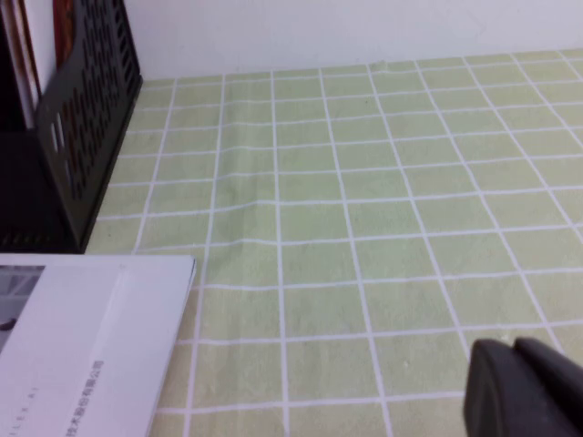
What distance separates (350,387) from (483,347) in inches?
6.89

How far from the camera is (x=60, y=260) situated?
1.009 ft

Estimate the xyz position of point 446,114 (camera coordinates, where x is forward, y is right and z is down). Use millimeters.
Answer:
(466, 137, -94)

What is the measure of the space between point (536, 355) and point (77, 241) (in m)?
0.30

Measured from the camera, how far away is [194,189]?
401mm

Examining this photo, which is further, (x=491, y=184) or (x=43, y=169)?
(x=491, y=184)

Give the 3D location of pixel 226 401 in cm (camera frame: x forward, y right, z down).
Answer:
(26.8, -2.8, 8.6)

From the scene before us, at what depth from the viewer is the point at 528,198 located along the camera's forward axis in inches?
15.01

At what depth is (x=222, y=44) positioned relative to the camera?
0.52m

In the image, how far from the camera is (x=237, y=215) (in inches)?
14.76

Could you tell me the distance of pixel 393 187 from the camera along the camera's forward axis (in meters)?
0.40

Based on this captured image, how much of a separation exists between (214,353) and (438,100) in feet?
1.03

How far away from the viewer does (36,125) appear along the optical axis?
29.8cm

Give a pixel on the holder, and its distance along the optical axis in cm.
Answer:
[86, 137], 37.3 cm

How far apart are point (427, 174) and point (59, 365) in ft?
0.91

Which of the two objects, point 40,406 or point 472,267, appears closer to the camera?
point 40,406

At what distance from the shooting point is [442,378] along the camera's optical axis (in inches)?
10.91
